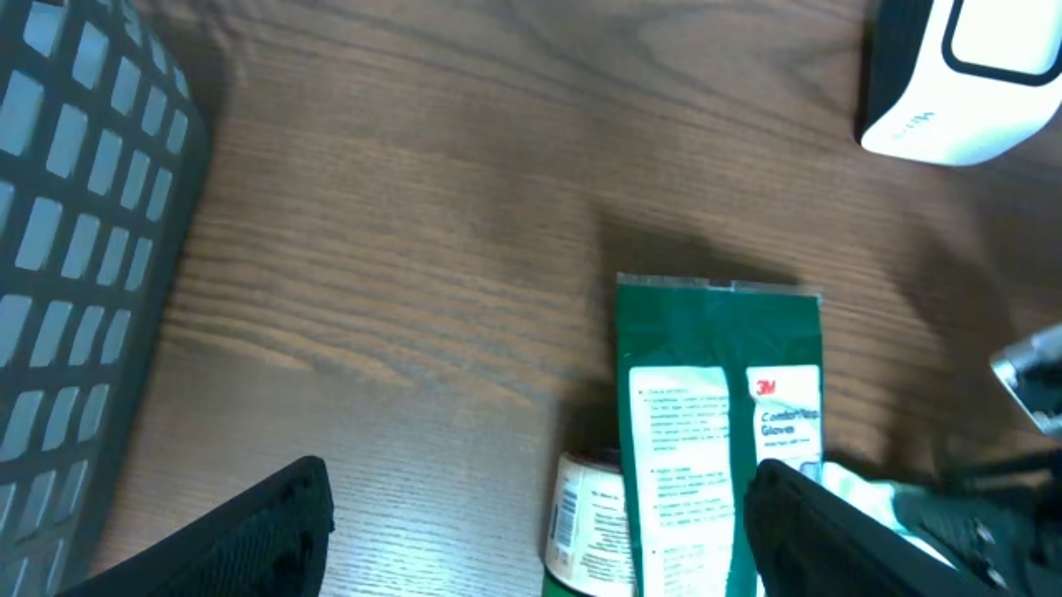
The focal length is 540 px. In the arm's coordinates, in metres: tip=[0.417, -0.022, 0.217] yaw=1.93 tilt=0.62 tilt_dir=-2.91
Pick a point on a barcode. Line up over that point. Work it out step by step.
Barcode: at (566, 516)
Going straight down, the gripper lands at: (496, 416)
Error right in the image ≈ 0.035 m
Error up in the image ≈ -0.046 m
Image right, in the arm's axes = (cos(yaw), sin(yaw)) = (cos(1.93), sin(1.93)) = (-0.352, 0.936)
Image up, in the arm's axes = (-sin(yaw), cos(yaw)) = (-0.936, -0.352)
Move = error right × image right + error up × image up = 0.035 × (-0.352, 0.936) + (-0.046) × (-0.936, -0.352) = (0.031, 0.049) m
Target = tip + move = (0.417, -0.022) + (0.031, 0.049) = (0.448, 0.027) m
Length of the move = √(0.031² + 0.049²) = 0.058 m
Lined up before moving (within 0.02 m)? 0.058 ≥ 0.02, so no
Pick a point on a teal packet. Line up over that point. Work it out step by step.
Teal packet: at (717, 342)
Going straight down, the gripper lands at: (496, 416)
Error right in the image ≈ 0.099 m
Error up in the image ≈ 0.039 m
Image right, in the arm's axes = (cos(yaw), sin(yaw)) = (cos(1.93), sin(1.93)) = (-0.352, 0.936)
Image up, in the arm's axes = (-sin(yaw), cos(yaw)) = (-0.936, -0.352)
Move = error right × image right + error up × image up = 0.099 × (-0.352, 0.936) + 0.039 × (-0.936, -0.352) = (-0.071, 0.079) m
Target = tip + move = (0.417, -0.022) + (-0.071, 0.079) = (0.346, 0.057) m
Length of the move = √((-0.071)² + 0.079²) = 0.106 m
Lined up before moving (within 0.02 m)? 0.106 ≥ 0.02, so no
